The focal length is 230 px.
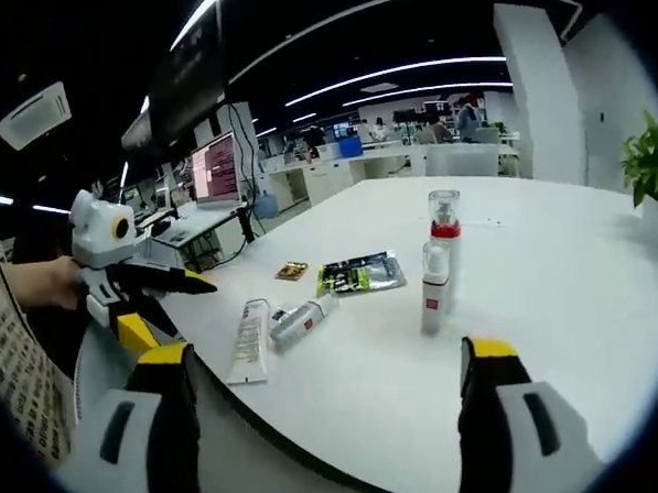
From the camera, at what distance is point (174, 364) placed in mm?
71

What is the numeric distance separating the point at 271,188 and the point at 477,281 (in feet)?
12.275

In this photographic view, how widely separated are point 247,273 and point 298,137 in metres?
5.333

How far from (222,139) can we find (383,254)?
1.977 ft

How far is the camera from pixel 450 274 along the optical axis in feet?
0.848

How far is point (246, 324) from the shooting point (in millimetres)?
331

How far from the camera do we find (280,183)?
3.834 m

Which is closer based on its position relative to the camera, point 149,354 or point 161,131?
point 149,354

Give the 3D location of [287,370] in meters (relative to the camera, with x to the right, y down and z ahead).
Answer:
(-0.054, 0.161, 0.267)

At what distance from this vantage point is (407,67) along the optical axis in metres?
3.469

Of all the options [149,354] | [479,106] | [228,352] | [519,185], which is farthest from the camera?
[479,106]

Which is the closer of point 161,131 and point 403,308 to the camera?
point 403,308

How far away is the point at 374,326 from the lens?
309 millimetres

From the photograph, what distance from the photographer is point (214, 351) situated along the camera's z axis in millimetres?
315

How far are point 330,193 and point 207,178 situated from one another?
7.977ft

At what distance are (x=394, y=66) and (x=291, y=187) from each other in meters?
3.313

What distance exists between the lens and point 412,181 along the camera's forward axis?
1.041m

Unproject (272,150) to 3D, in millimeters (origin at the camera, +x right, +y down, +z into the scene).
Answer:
(-1396, -2393, 5288)

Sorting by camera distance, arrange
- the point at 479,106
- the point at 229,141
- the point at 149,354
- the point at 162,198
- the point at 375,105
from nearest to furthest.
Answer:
the point at 149,354
the point at 229,141
the point at 162,198
the point at 479,106
the point at 375,105

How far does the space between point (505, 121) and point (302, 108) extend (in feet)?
16.221

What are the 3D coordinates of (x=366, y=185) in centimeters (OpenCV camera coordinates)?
(19.3, -31.5, 115.4)

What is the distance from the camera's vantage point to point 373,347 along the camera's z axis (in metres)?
0.275

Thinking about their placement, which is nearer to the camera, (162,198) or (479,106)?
(162,198)
